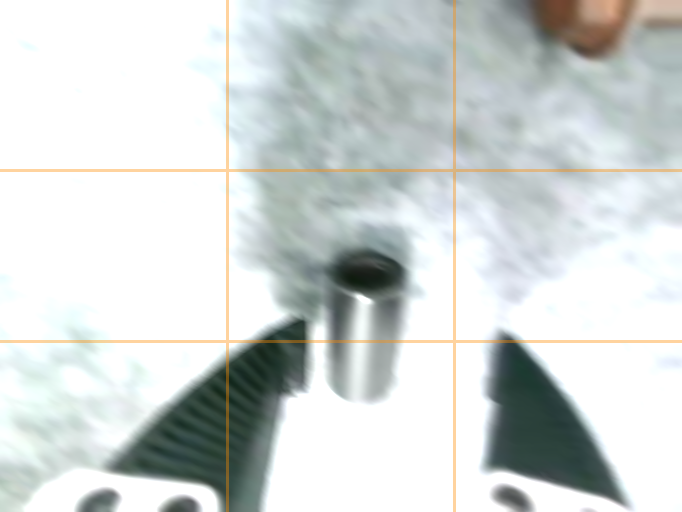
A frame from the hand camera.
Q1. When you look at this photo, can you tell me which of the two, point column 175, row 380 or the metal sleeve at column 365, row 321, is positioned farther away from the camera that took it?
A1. That would be point column 175, row 380.

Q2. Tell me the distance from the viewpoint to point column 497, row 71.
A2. The depth is 0.097 meters.

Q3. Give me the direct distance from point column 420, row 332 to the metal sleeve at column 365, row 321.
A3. Around 0.028 meters.

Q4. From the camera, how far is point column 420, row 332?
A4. Approximately 0.130 meters.

